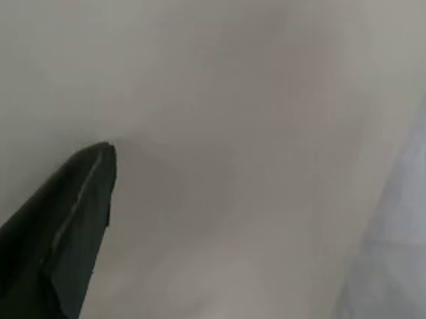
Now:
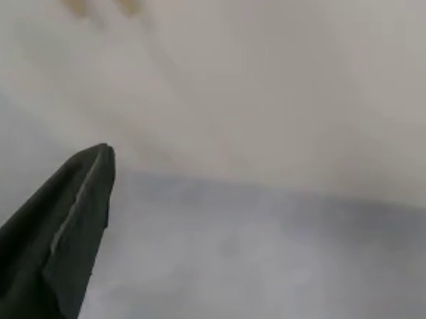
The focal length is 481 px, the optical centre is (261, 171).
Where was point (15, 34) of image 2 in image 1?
out of view
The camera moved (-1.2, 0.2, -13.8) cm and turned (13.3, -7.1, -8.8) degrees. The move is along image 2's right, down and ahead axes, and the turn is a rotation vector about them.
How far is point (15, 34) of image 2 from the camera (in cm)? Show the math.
Match in image 1: out of view, so can't triangulate
Depth ≈ 70.8 cm
